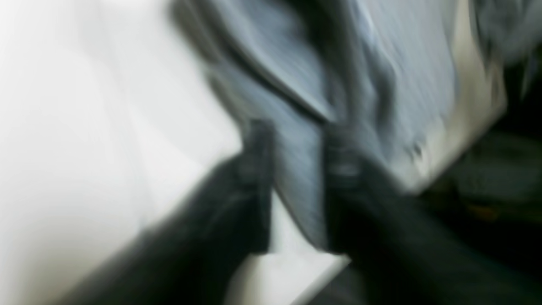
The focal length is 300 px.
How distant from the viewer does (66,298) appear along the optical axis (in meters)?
0.124

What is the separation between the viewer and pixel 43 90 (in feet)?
0.415

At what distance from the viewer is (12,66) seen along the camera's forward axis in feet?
0.398

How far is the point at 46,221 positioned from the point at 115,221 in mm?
24

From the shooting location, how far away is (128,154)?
0.470 ft

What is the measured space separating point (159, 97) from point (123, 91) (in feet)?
0.051

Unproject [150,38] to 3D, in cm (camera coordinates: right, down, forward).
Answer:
(-5.7, -5.5, 15.4)

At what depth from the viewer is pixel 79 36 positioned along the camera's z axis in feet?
0.447

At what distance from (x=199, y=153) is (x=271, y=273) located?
0.285ft

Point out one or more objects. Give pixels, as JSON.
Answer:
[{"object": "t-shirt", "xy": [410, 46]}]

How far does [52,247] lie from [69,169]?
0.031 m

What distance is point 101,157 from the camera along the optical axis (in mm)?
137

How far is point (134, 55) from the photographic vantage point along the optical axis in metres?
0.149

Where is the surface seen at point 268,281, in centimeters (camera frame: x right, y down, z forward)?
(-0.1, 8.0, 18.3)

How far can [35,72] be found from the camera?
0.126 metres
